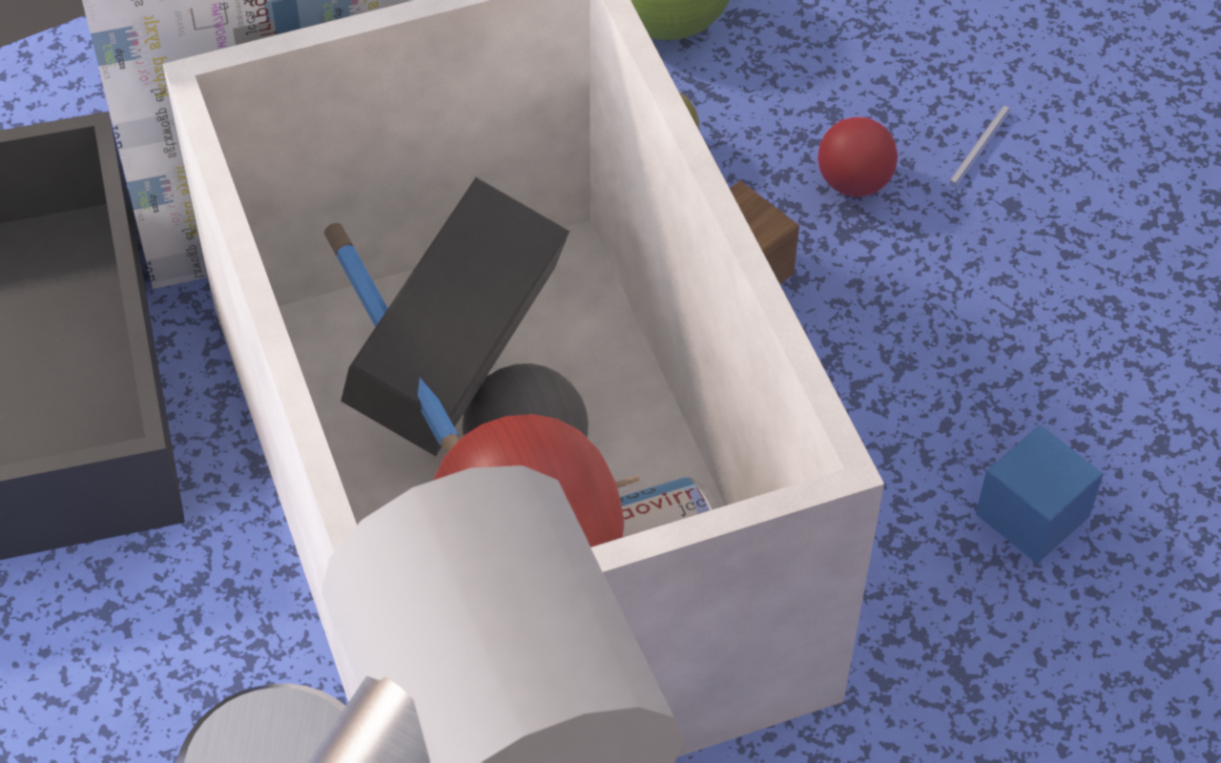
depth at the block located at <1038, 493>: 102 cm.
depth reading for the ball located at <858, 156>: 113 cm.
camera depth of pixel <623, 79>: 101 cm.
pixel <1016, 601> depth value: 103 cm.
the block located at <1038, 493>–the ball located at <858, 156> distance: 21 cm.
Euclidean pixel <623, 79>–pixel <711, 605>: 25 cm.
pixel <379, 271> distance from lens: 112 cm.
